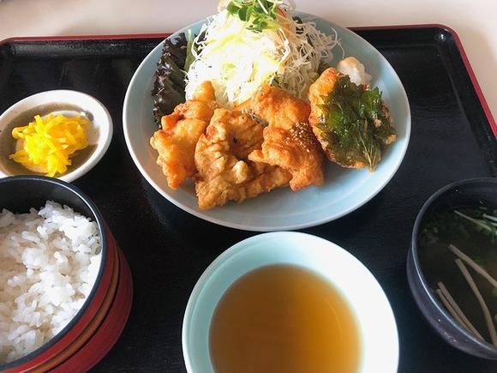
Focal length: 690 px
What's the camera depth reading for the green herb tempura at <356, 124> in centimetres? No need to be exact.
About 56 centimetres.
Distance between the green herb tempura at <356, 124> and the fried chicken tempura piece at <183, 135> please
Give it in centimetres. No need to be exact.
About 14 centimetres.
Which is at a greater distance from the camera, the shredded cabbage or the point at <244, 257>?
The shredded cabbage.
